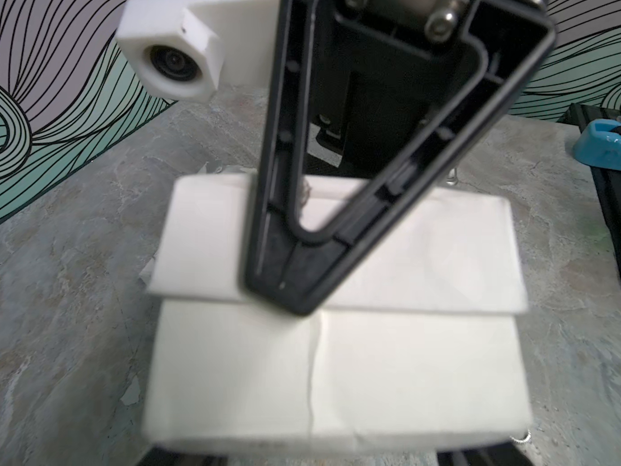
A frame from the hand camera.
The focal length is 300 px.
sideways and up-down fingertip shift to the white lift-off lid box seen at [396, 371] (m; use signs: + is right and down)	(0.01, -0.03)
